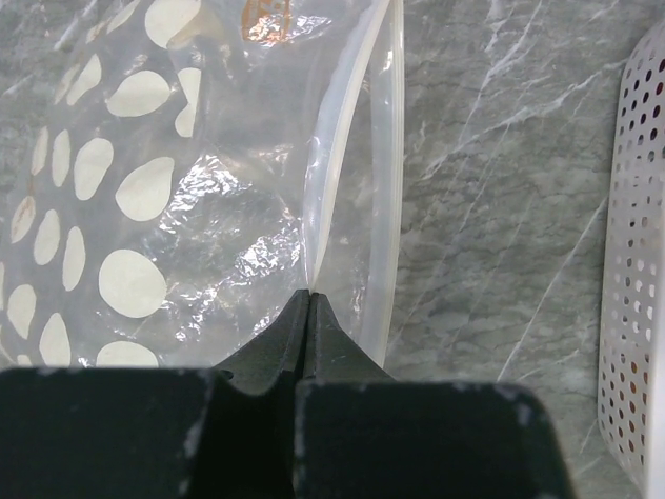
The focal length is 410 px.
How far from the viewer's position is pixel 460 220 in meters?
0.276

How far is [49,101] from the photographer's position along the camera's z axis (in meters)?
0.273

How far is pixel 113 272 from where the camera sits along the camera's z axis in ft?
0.504

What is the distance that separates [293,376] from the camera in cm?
7.7

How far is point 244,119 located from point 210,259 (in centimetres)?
5.4

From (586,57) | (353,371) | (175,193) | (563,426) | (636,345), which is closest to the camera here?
(353,371)

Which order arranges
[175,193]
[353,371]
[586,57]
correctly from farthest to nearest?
[586,57] > [175,193] > [353,371]

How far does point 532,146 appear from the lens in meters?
0.270

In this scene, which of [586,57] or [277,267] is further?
[586,57]

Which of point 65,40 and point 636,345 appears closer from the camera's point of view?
point 636,345

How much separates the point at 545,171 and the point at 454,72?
0.088 m

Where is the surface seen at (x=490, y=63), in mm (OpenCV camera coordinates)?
(102, -120, 265)

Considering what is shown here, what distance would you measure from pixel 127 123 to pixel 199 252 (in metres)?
0.057

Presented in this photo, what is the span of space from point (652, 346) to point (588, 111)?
6.07 inches

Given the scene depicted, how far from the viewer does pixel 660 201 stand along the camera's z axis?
0.657 feet

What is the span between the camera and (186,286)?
15.0 centimetres

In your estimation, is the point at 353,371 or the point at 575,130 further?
the point at 575,130

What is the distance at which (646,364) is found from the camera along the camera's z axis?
0.686 ft

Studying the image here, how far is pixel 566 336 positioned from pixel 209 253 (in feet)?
0.823

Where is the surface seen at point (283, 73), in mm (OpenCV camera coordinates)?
(-19, -70, 163)

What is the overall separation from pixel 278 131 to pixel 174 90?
0.041 meters

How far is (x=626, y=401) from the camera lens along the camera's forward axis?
235mm

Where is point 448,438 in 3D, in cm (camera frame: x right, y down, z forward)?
(0.9, 1.4, 3.0)
